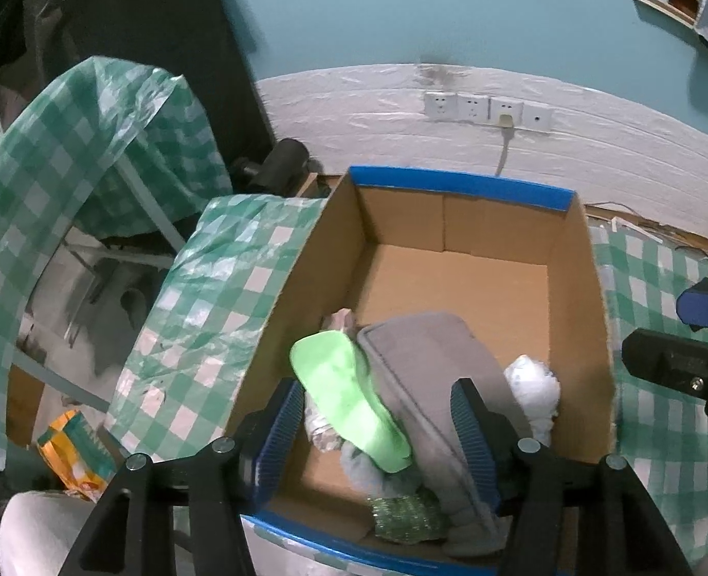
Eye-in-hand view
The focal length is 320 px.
Question: Compute the norm of the vector from the cardboard box at (576, 263) to the spot at (447, 188). In inches, please.
Answer: Roughly 5.4 in

Question: Find a grey towel and give the pixel.
Answer: (428, 365)

Question: Please tell me whether the spot at (124, 361) or the spot at (425, 93) is farther from the camera.
Answer: The spot at (124, 361)

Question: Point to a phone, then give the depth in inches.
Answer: Phone not visible

